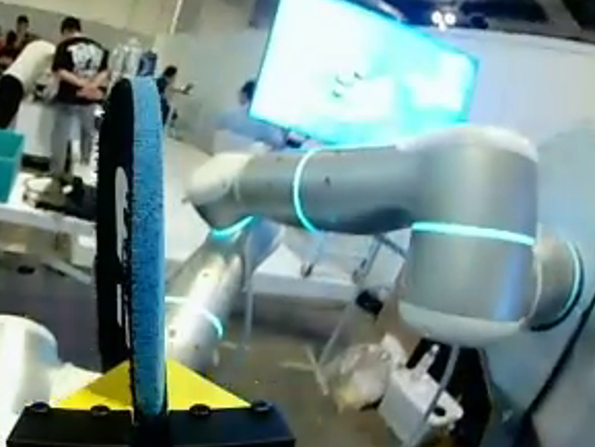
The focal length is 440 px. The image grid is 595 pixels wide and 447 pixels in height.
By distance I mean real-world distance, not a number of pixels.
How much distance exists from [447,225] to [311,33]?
66.24 inches

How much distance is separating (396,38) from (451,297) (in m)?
1.786

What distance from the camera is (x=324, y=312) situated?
3298 mm

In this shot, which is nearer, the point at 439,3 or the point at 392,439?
the point at 392,439

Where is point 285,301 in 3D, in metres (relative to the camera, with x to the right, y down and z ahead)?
(-0.076, 0.568, 3.178)

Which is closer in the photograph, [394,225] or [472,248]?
[472,248]

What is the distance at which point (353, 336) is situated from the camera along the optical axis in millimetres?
3022

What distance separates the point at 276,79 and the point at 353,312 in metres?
2.178

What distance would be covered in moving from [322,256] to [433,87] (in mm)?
1906

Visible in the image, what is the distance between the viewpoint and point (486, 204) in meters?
0.334

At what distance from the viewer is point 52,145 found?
10.226ft

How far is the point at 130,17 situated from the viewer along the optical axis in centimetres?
615.8

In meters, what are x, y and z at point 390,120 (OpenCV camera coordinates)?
(0.449, -0.458, 1.968)

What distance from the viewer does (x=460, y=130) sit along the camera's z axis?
0.358 meters

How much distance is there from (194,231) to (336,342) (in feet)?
4.500

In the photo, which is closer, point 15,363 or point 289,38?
point 15,363

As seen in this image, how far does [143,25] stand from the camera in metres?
6.279

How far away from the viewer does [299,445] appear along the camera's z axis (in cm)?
176.9

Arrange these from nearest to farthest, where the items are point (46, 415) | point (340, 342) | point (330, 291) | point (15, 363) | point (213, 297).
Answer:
point (46, 415) < point (15, 363) < point (213, 297) < point (340, 342) < point (330, 291)

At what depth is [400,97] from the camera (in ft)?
6.366

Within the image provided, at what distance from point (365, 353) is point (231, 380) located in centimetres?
79.4

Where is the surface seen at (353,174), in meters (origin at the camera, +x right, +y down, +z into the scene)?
(0.059, -0.050, 0.452)

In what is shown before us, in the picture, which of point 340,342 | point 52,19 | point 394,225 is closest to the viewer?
point 394,225
